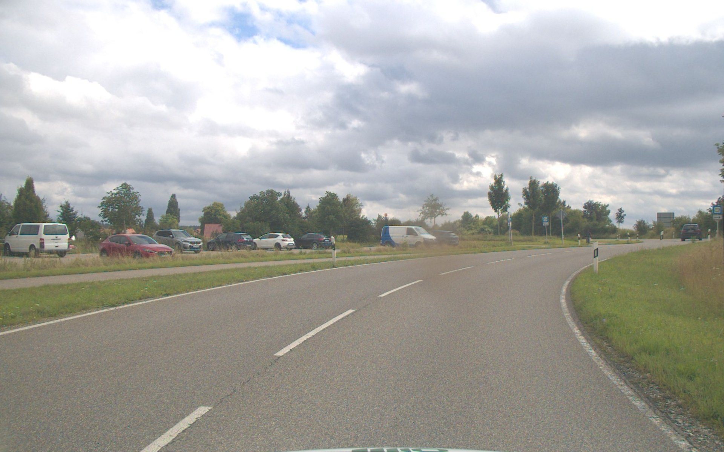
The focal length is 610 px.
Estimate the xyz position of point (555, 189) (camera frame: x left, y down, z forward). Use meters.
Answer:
(-23.54, -3.96, 76.54)

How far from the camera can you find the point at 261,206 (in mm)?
58145

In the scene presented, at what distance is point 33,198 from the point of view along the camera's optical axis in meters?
52.7

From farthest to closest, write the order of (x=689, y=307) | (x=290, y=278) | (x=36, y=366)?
(x=290, y=278), (x=689, y=307), (x=36, y=366)

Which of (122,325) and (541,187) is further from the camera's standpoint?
(541,187)

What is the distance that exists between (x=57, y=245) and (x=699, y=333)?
35363 millimetres

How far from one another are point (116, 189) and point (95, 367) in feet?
138

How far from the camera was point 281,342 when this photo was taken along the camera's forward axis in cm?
778

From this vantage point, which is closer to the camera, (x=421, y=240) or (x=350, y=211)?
(x=421, y=240)

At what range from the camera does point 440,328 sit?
915 centimetres

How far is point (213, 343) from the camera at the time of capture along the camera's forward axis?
7.56 m

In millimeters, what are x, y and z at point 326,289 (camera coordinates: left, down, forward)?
(937, 1455, 13811)

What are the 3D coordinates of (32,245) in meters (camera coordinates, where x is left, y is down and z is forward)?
(19.67, 1.28, 35.72)

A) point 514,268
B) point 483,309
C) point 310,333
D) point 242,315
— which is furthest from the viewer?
point 514,268

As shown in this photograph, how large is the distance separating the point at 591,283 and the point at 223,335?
9.29 m

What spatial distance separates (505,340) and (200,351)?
3.98m

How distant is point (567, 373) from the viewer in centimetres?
653

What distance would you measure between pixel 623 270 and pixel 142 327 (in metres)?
15.9

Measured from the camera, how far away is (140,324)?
342 inches

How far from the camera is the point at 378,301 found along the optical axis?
39.2 ft

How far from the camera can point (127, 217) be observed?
4463 cm

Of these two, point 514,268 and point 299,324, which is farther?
point 514,268

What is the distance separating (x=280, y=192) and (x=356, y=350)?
174 feet
